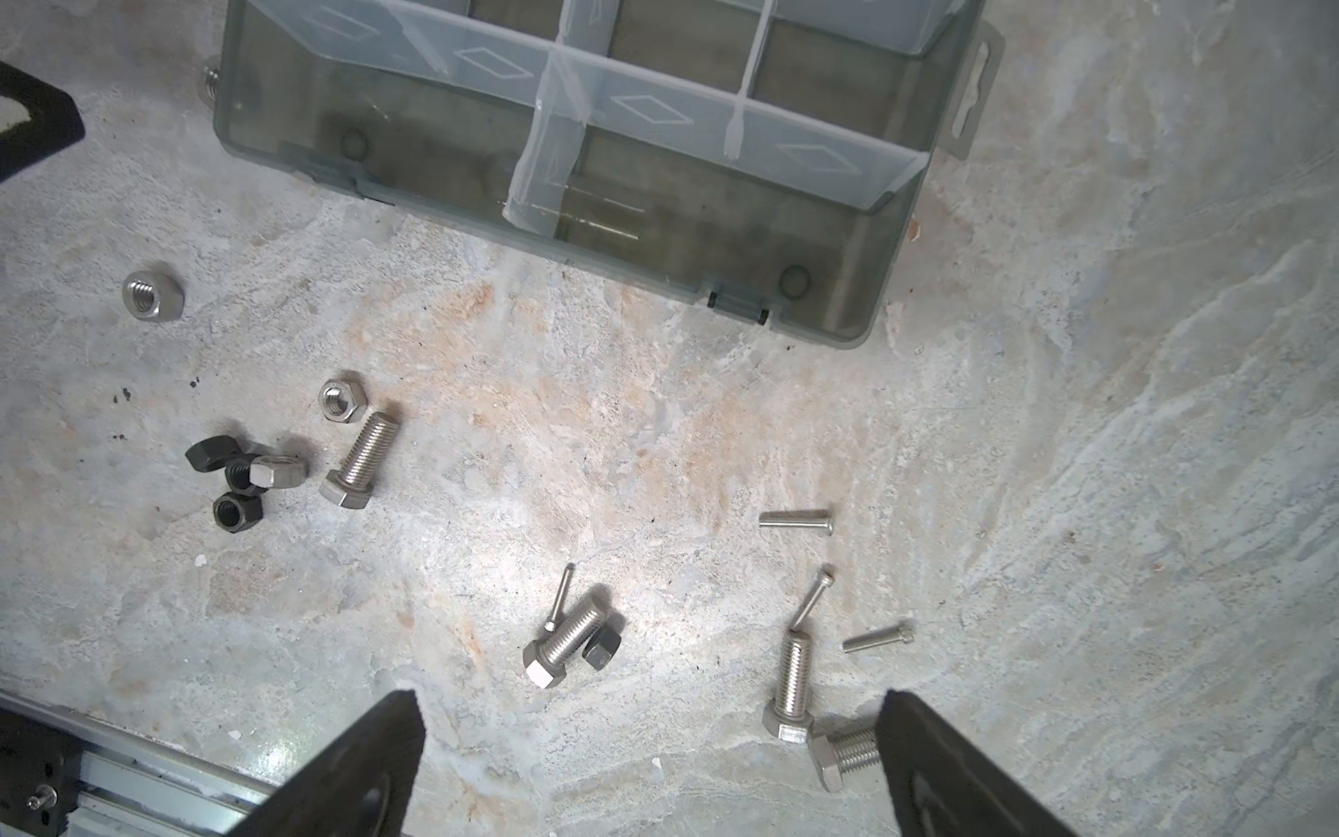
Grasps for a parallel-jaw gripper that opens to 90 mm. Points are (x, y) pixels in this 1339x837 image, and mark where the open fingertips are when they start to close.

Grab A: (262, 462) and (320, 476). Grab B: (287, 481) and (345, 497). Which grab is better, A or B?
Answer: A

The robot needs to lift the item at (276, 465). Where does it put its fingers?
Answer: [[287, 500], [295, 437]]

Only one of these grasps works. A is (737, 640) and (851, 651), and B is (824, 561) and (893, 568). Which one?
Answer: A

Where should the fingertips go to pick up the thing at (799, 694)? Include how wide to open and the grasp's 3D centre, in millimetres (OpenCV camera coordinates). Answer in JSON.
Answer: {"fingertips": [[762, 638], [829, 650]], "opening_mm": 36, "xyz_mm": [81, 99, 254]}

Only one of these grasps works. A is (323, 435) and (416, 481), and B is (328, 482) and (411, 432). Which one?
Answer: A

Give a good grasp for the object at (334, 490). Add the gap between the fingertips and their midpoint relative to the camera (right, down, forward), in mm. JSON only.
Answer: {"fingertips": [[340, 442], [401, 471]], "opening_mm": 39, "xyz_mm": [-157, 3, 266]}

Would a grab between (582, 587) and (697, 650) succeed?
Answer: No

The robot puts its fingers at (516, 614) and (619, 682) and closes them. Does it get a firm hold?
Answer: Yes

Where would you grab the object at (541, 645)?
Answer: [[527, 608], [627, 666]]

